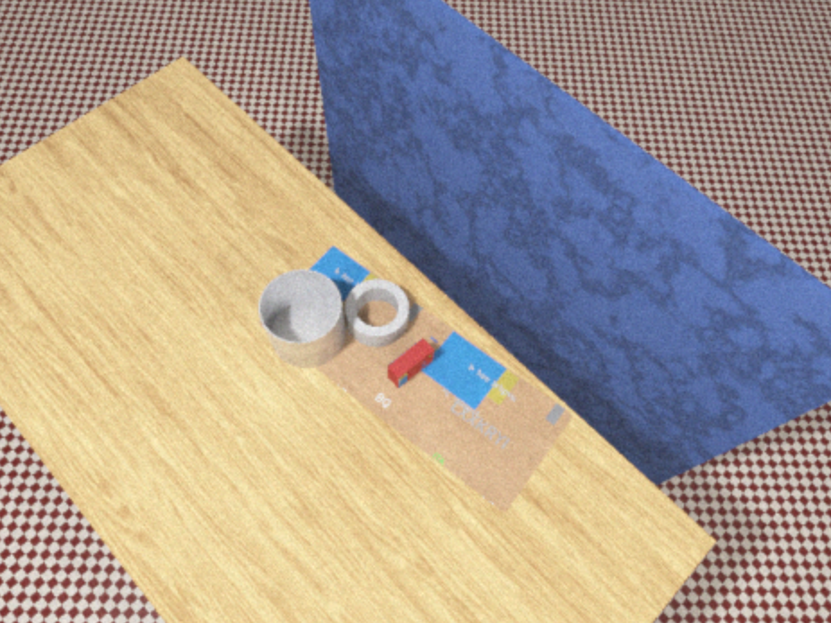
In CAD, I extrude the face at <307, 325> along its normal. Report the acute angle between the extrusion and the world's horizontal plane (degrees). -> 90°
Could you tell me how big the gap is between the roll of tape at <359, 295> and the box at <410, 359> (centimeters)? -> 4.2 cm
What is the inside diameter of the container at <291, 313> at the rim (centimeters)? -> 12.8 cm
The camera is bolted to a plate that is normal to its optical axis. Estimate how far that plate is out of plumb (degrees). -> 64°
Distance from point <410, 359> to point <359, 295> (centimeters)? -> 15.2 cm
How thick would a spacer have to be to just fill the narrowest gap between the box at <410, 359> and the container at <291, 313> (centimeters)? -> 9.7 cm
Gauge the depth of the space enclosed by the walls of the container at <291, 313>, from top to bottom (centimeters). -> 10.4 cm
